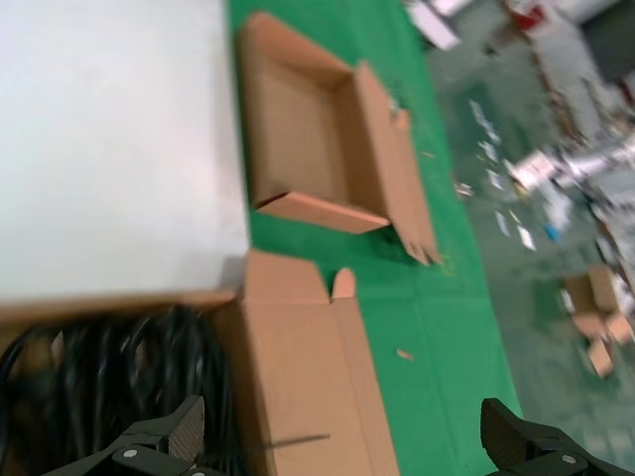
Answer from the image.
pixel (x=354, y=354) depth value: 44.8cm
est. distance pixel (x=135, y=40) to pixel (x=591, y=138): 613.7cm
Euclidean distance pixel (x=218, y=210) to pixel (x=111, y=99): 12.9cm
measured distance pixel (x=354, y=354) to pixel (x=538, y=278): 346.6cm
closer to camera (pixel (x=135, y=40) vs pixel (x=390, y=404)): Pixel (x=135, y=40)
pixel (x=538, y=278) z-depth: 336.3cm
